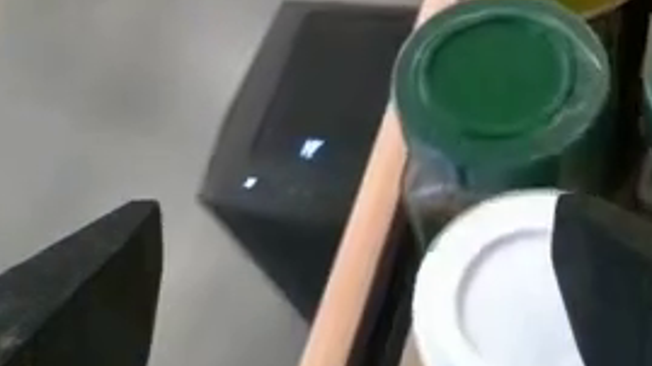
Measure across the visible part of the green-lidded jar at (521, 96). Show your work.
Physical span ≈ 4.2 cm
Opposite edges: (405, 137), (609, 66)
Apparent span = √((609 - 405)² + (137 - 66)²) = 216 px
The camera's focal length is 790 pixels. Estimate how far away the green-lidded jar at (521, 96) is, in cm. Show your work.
Depth = focal length × physical span / apparent span = 790 × 4.2 / 216 = 15.4 cm
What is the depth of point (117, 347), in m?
0.079
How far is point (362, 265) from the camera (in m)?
0.286
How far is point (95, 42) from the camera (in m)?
1.684
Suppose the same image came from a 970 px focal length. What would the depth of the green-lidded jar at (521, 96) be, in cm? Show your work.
Depth = focal length × physical span / apparent span = 970 × 4.2 / 216 = 18.9 cm
